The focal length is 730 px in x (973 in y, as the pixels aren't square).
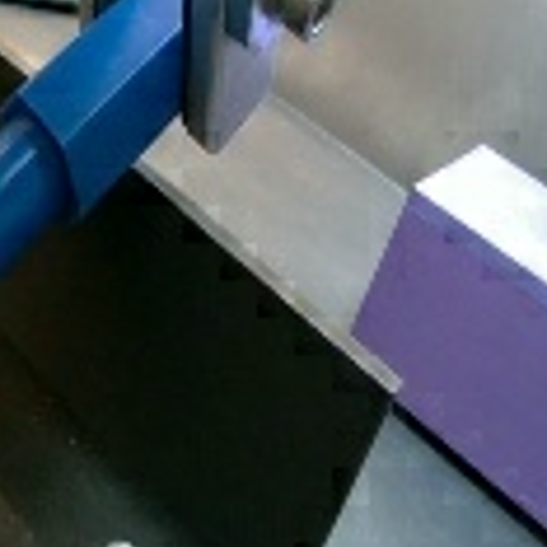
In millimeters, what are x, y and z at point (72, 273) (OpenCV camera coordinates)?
(-42, 0, 148)

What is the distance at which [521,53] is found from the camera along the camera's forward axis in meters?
0.523

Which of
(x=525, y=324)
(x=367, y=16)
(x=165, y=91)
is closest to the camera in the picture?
(x=165, y=91)

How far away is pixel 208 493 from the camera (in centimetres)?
14.2

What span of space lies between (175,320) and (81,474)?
29 millimetres

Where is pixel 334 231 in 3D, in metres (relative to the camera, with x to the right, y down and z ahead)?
(0.029, -0.017, 0.385)

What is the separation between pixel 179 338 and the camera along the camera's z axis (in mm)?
141

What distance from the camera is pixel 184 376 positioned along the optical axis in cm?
14.1

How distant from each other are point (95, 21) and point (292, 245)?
0.685 ft

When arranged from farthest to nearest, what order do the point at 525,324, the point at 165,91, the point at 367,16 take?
1. the point at 367,16
2. the point at 525,324
3. the point at 165,91

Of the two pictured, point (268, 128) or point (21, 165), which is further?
point (268, 128)

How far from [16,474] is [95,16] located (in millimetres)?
70

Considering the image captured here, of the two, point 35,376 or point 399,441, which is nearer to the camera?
point 35,376

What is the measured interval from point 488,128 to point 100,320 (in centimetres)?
43.0

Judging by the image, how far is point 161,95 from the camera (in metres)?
0.134

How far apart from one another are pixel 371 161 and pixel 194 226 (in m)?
0.423

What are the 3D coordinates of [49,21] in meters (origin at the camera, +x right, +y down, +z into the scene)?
(-0.129, -0.110, 0.403)

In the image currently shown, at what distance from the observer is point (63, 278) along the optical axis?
14.9cm

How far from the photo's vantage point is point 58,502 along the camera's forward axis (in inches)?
5.14

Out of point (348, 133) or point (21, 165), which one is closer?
point (21, 165)

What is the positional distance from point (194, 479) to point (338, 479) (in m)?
0.028

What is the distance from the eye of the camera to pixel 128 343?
0.145m

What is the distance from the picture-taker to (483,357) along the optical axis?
24.6 centimetres
